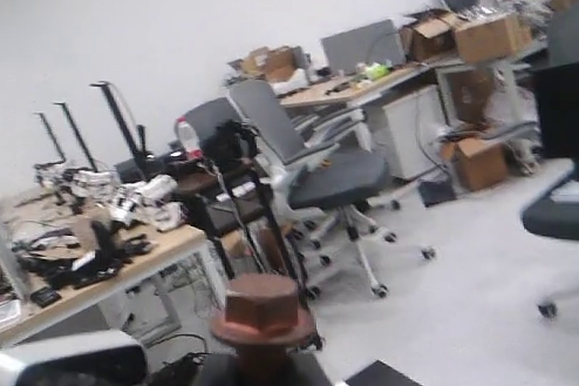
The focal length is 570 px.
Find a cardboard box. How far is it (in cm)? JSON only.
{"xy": [479, 160], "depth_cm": 328.1}
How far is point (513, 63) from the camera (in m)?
3.277
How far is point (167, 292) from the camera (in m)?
3.231
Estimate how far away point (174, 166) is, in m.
2.296
